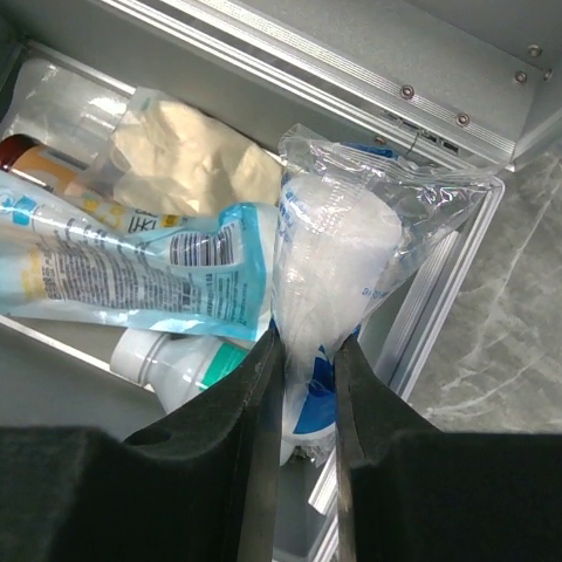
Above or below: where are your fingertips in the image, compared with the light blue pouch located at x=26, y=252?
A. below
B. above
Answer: A
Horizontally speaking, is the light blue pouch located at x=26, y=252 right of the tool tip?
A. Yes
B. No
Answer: B
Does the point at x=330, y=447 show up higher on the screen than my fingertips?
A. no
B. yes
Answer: A
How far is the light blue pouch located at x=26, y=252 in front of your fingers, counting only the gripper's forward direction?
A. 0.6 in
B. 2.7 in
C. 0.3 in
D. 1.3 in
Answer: B
